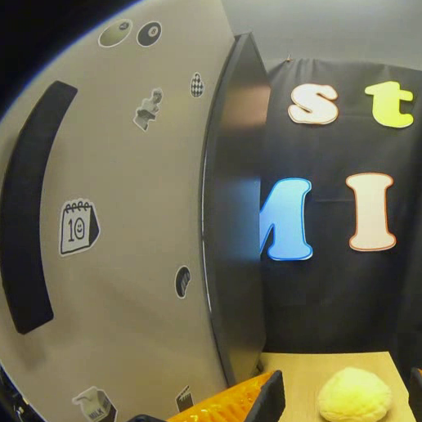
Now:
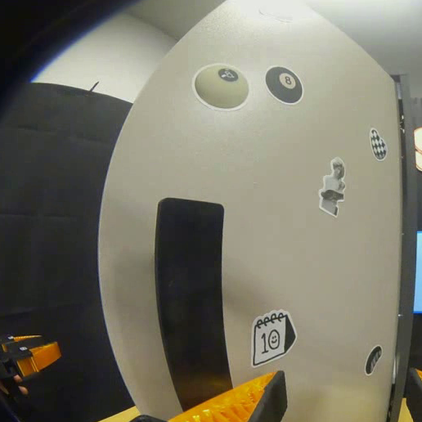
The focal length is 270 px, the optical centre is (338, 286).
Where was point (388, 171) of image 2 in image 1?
[199, 106]
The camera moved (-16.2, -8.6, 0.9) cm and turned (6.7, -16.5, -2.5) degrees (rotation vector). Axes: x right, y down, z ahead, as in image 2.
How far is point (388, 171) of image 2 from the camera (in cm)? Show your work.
Match in image 1: (199, 106)
Lens distortion: too large to triangulate
Depth by eye ≈ 30.4 cm
